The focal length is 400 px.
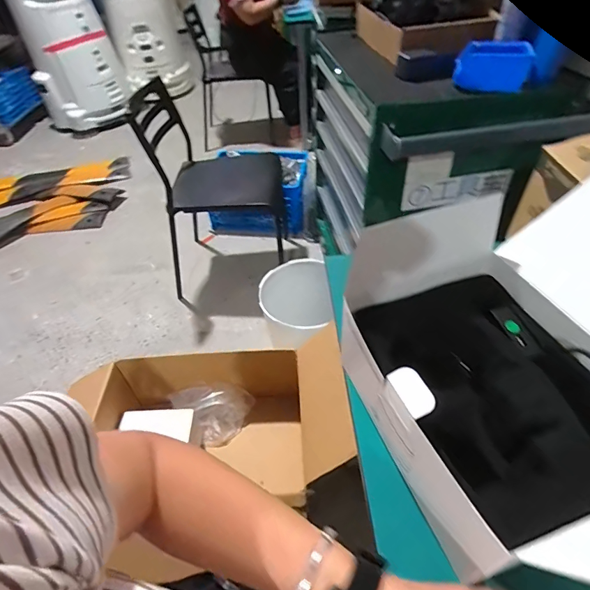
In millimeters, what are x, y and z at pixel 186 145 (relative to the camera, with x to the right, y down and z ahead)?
(-416, -573, 1496)

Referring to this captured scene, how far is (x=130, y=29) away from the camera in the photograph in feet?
7.044

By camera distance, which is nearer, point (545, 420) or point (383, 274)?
point (545, 420)

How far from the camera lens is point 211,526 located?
1.005ft

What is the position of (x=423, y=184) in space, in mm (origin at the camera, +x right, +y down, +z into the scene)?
(294, -253, 904)

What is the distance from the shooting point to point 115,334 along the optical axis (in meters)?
1.600

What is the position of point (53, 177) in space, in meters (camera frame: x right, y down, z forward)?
(-1.497, -0.727, 2.406)

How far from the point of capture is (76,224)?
214.8cm

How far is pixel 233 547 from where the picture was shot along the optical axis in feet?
0.995

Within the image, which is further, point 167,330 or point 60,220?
point 60,220

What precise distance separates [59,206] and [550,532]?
2566 mm

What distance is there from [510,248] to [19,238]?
236.7cm

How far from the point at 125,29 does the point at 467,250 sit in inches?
97.78

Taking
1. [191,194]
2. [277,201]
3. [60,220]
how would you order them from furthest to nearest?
[60,220] → [277,201] → [191,194]

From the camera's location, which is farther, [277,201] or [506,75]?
[277,201]

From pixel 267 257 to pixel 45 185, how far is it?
1.653m

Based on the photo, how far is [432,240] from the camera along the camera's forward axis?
44.9 cm

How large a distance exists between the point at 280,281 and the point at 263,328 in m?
0.302

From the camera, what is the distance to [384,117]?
0.801 m

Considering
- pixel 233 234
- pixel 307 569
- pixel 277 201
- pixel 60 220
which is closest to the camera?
pixel 307 569

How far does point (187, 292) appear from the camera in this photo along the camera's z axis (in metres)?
1.642

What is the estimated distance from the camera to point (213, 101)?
7.753 ft

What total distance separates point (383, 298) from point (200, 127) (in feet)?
7.168
